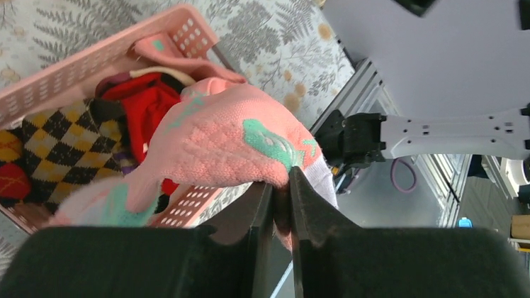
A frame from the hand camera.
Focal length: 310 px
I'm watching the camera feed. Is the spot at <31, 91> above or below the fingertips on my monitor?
Above.
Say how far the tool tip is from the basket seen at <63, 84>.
31.5 cm.
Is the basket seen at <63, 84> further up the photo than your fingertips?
Yes.
